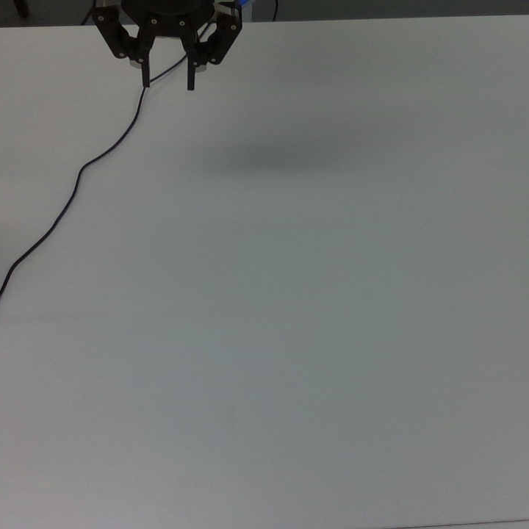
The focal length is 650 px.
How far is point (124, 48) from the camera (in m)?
0.627
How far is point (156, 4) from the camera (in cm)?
55.0
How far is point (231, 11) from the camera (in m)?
0.608
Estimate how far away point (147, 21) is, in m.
0.588
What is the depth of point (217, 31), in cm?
63.3
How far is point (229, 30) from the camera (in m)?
0.612
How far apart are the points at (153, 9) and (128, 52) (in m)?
0.091
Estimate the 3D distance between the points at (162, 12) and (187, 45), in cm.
6.6
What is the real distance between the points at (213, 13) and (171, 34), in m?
0.046
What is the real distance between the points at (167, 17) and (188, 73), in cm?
7.8
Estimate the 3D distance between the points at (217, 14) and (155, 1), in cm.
7.6
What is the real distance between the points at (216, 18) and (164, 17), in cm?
4.9
